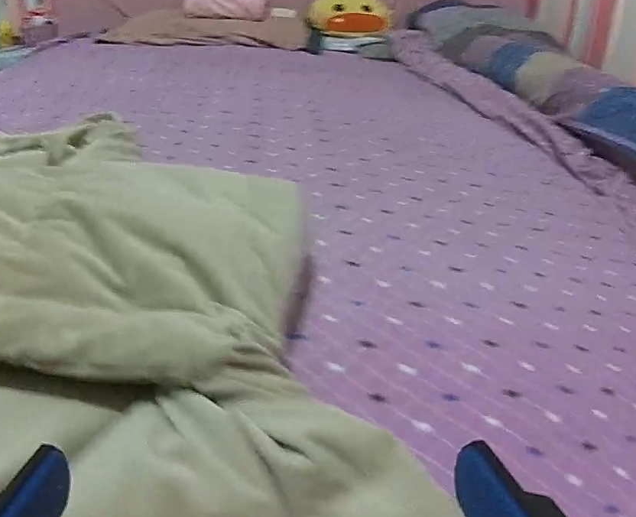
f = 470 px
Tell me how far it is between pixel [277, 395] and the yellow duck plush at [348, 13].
About 161.3 cm, straight-line.

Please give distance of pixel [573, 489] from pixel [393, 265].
About 24.7 cm.

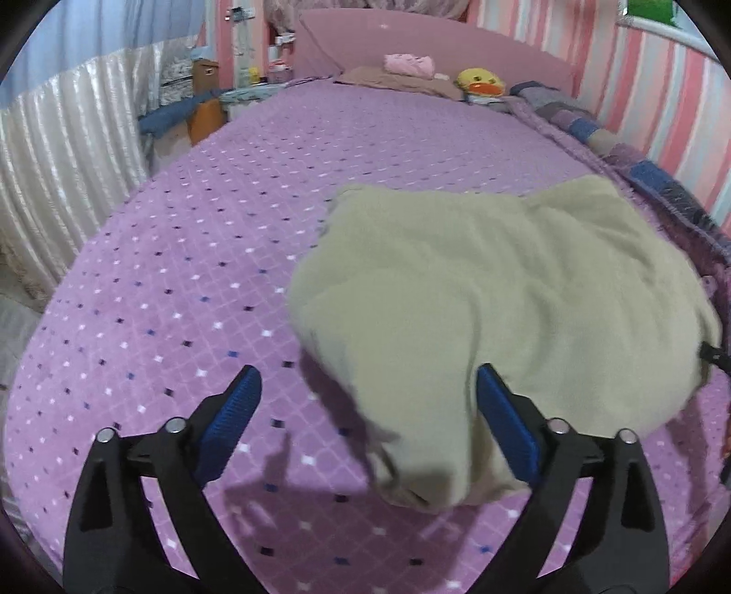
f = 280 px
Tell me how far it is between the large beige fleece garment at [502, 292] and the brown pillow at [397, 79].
About 158.1 cm, straight-line.

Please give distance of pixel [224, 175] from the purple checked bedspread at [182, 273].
About 25.0 cm.

